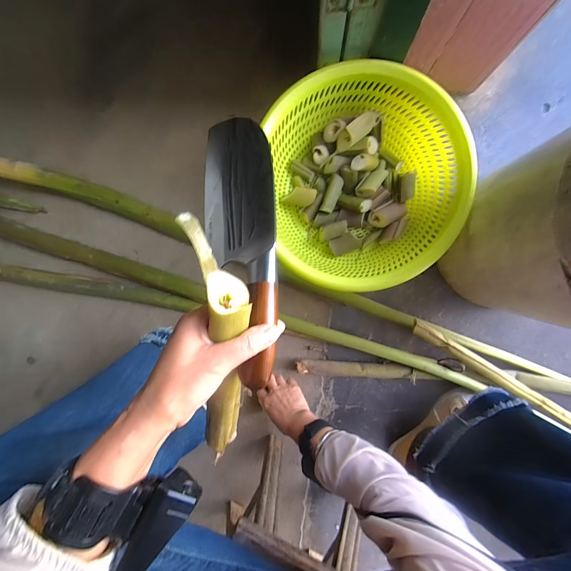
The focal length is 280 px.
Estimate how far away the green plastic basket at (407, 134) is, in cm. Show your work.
Endpoints: (369, 59), (369, 291)
True span ≈ 43.3 cm
Span in the image = 291 - 59 = 232 px
Distance from the camera = focal length * true span / span in the image = 280 * 43.3 / 232 = 52.3 cm
